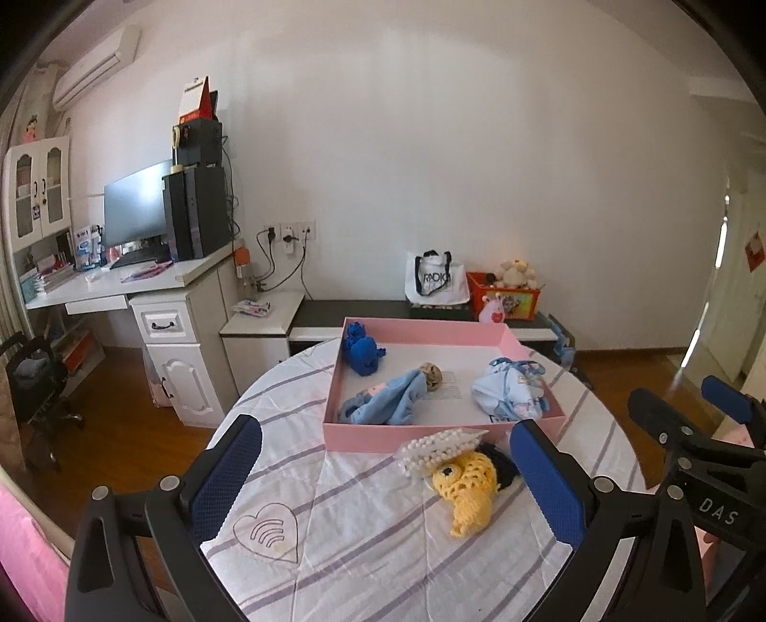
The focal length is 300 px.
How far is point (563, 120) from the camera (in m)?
1.032
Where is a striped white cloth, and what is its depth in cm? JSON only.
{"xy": [376, 553], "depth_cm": 21.9}
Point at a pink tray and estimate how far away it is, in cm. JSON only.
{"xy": [341, 437], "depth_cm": 31.5}
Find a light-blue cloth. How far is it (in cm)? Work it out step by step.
Location: (387, 405)
Edge pixels: (350, 422), (426, 390)
Size in the image = √((426 - 350)² + (422 - 390)²) = 82 px
Actual size ≈ 9.6 cm
Distance = focal length · actual size / size in the image = 300 · 9.6 / 82 = 35.1 cm
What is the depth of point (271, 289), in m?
1.447
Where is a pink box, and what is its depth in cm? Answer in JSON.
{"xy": [469, 342], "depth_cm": 53.5}
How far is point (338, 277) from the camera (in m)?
1.445
